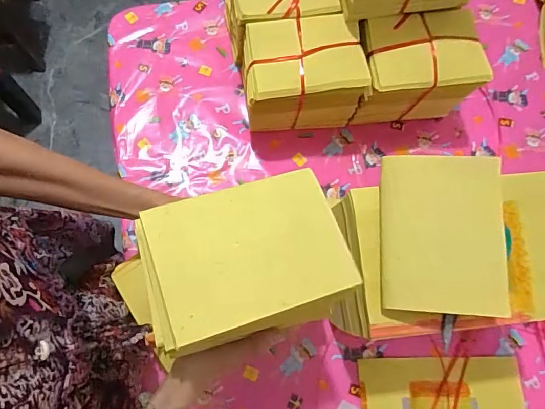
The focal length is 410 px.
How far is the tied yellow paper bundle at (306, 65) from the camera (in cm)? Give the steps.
Edges: (241, 72), (370, 72)
Real size ≈ 19.9 cm
Size in pixels = 370 - 241 = 129 px
Distance = focal length · real size / size in pixels = 410 · 19.9 / 129 = 63.2 cm
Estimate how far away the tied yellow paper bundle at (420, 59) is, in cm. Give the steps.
Edges: (368, 67), (491, 67)
Real size ≈ 19.0 cm
Size in pixels = 491 - 368 = 123 px
Distance = focal length · real size / size in pixels = 410 · 19.0 / 123 = 63.3 cm
